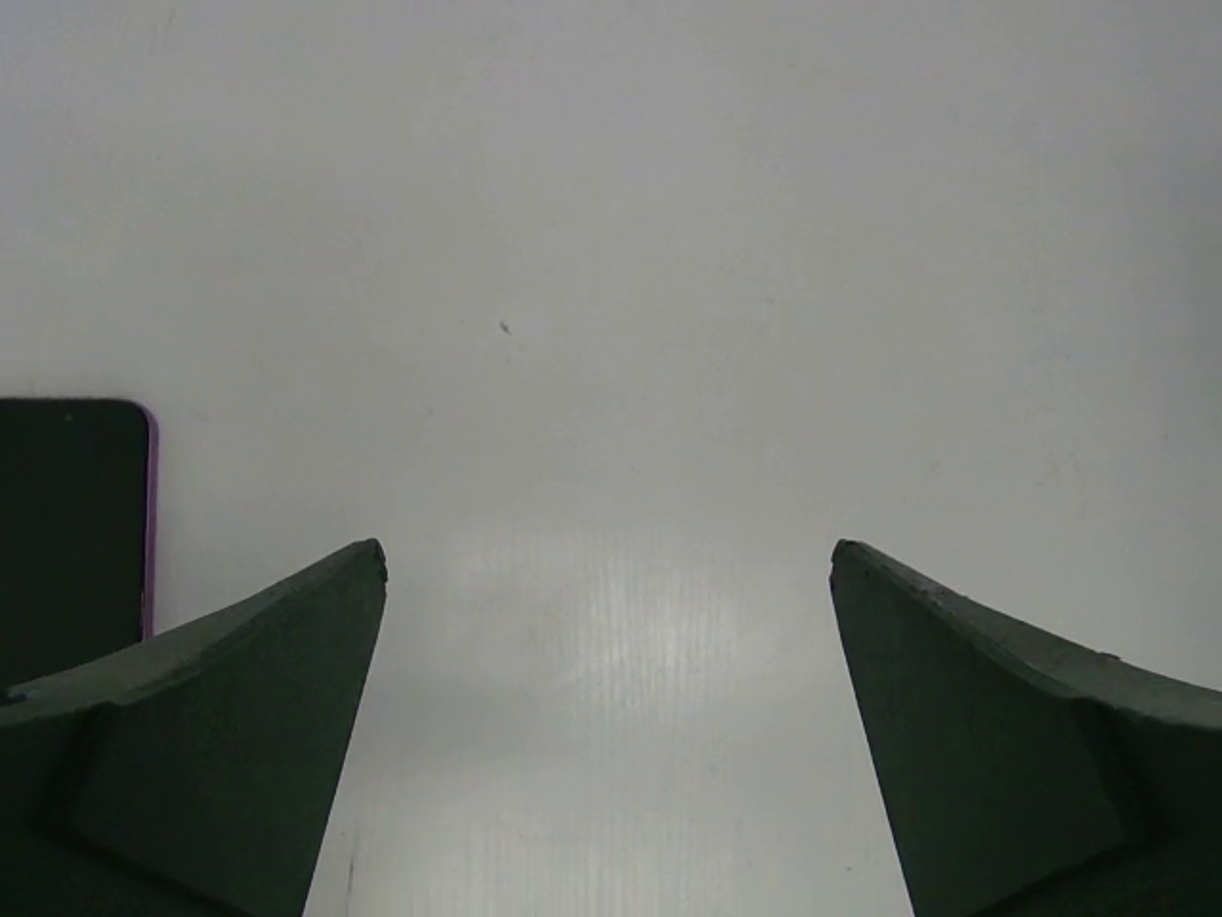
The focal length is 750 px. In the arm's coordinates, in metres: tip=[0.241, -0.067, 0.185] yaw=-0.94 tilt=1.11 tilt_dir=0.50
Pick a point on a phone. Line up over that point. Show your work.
Phone: at (79, 457)
Where the gripper would land: (508, 592)
Error right in the image ≈ -0.161 m
Error up in the image ≈ 0.046 m
Image right, in the arm's axes = (cos(yaw), sin(yaw)) = (cos(-0.94), sin(-0.94)) = (0.590, -0.808)
Image up, in the arm's axes = (-sin(yaw), cos(yaw)) = (0.808, 0.590)
Move = error right × image right + error up × image up = -0.161 × (0.590, -0.808) + 0.046 × (0.808, 0.590) = (-0.058, 0.157) m
Goal = tip + move = (0.241, -0.067) + (-0.058, 0.157) = (0.183, 0.090) m
Length of the move = √((-0.058)² + 0.157²) = 0.167 m
Lined up before moving (within 0.02 m)? 0.167 ≥ 0.02, so no
